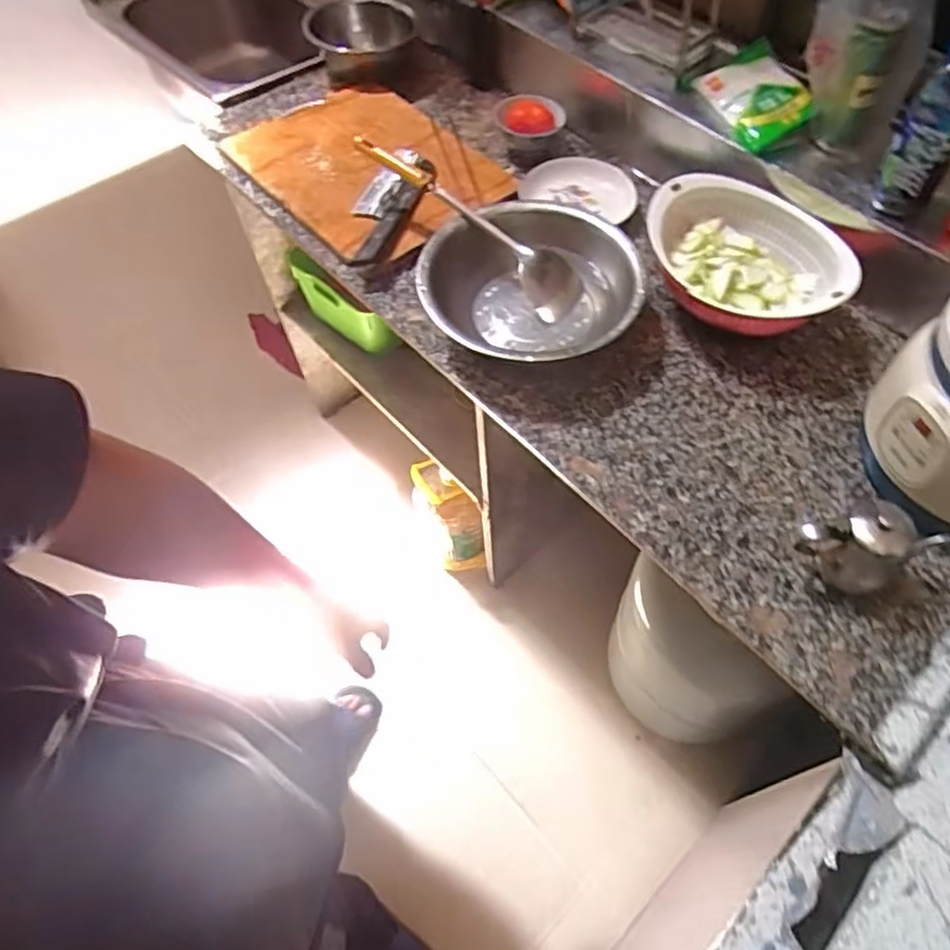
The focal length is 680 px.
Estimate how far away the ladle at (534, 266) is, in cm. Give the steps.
Opposite edges: (361, 136), (558, 321)
Physical span ≈ 36.1 cm
Span in the image = √((558 − 361)² + (321 − 136)²) = 270 px
Depth = focal length × physical span ÷ span in the image = 680 × 36.1 ÷ 270 = 90.9 cm
